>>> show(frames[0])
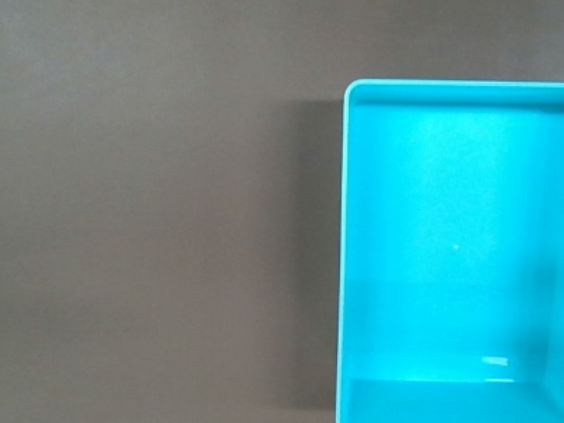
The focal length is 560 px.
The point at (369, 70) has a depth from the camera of 550 millimetres.
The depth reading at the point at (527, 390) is 564 millimetres.
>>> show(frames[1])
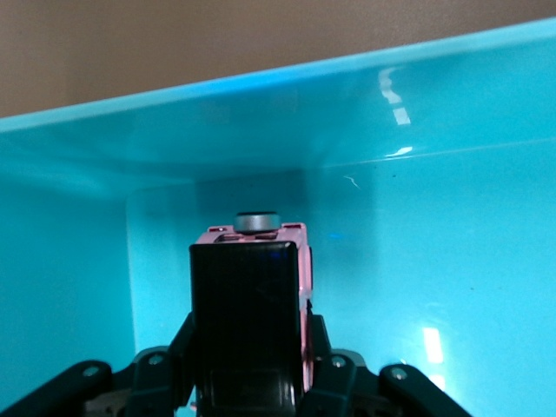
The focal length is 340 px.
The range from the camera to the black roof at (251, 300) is 128 millimetres.
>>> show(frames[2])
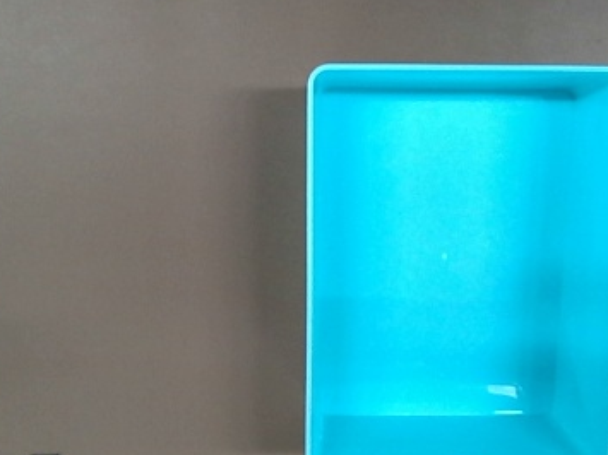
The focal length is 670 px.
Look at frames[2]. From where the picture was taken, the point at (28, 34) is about 560 millimetres away.
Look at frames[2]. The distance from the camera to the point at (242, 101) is 568 millimetres.
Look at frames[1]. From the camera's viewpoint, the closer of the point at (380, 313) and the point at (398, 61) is the point at (398, 61).
